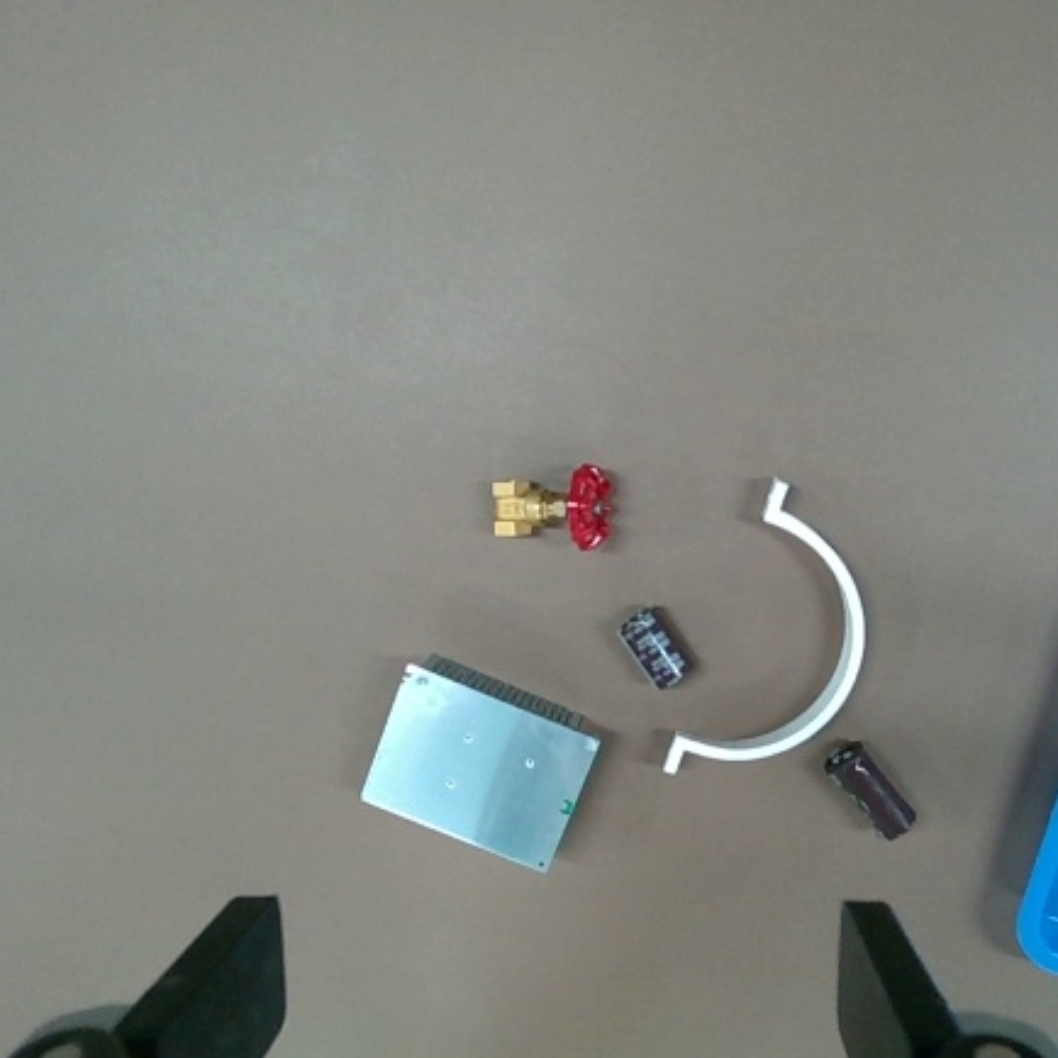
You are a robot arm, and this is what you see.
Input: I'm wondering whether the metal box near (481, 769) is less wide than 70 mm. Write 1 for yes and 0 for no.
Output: 0
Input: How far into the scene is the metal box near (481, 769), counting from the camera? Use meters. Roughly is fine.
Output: Somewhere near 0.60 m.
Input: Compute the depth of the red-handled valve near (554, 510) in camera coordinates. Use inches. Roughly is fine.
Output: Close to 23 in.
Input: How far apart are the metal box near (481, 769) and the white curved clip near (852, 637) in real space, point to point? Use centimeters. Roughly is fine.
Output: Straight line: 25 cm.
